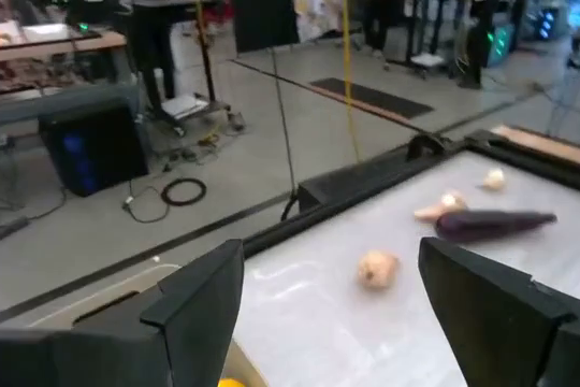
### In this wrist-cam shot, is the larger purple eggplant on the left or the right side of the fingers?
right

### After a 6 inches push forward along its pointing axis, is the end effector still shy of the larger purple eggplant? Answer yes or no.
yes

